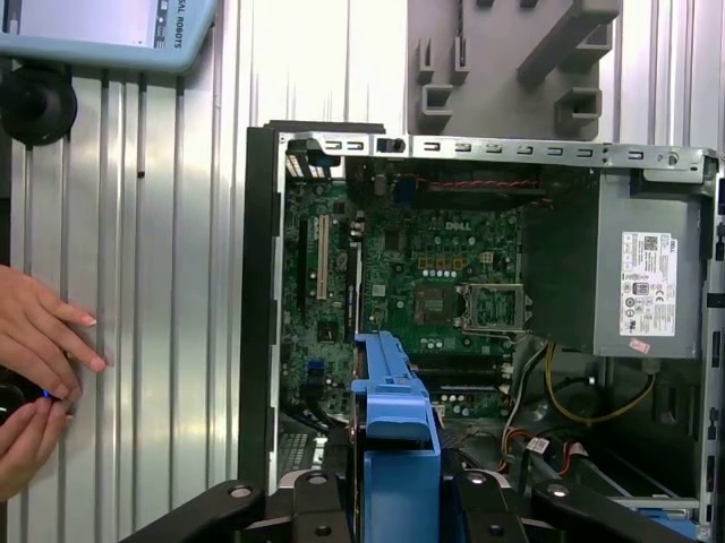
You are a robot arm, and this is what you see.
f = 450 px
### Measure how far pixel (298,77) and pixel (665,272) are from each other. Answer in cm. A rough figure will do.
About 39 centimeters

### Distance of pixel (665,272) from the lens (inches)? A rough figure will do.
About 13 inches

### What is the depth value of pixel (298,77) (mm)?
About 483 millimeters

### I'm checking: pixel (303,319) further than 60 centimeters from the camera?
No

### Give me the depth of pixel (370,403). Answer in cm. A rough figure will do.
About 13 centimeters

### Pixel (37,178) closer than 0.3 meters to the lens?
No

